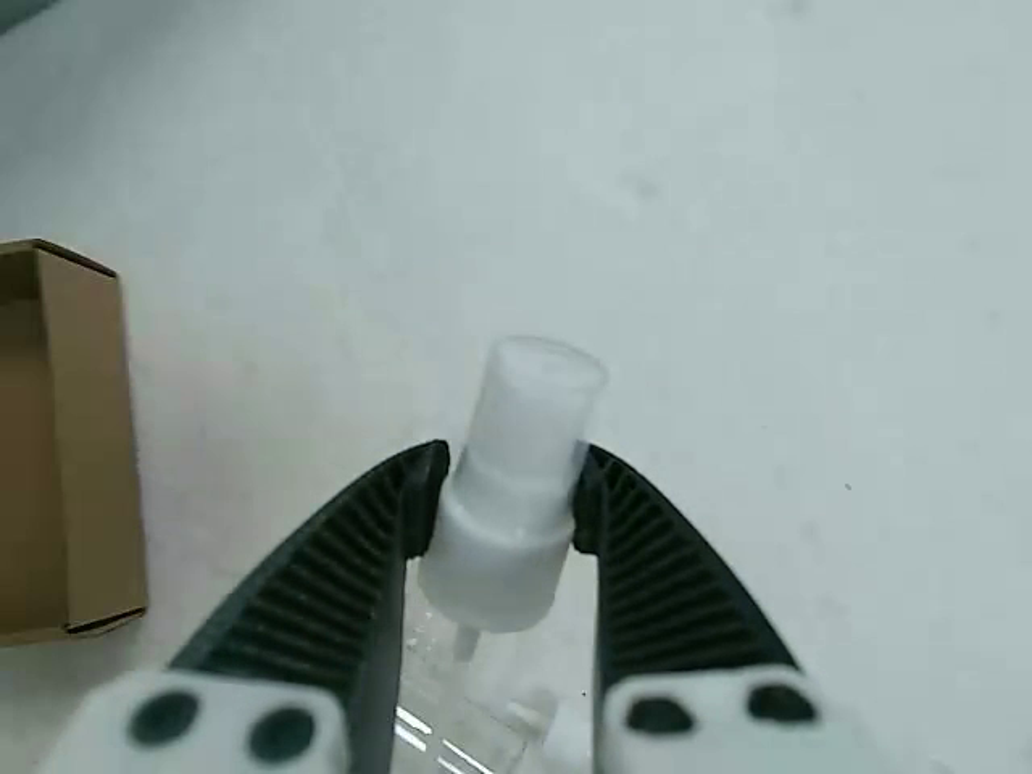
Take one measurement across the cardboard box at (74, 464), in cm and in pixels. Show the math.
True size ≈ 15.6 cm
Edges: (74, 253), (74, 634)
Apparent size = 634 - 253 = 381 px
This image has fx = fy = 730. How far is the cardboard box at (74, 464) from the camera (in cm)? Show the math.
Depth = focal length · true size / apparent size = 730 · 15.6 / 381 = 29.9 cm
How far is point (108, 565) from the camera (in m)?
0.291
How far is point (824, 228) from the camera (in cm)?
31.4
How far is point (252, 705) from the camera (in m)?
0.072
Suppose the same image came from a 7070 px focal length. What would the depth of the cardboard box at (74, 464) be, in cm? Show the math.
Depth = focal length · true size / apparent size = 7070 · 15.6 / 381 = 289.5 cm
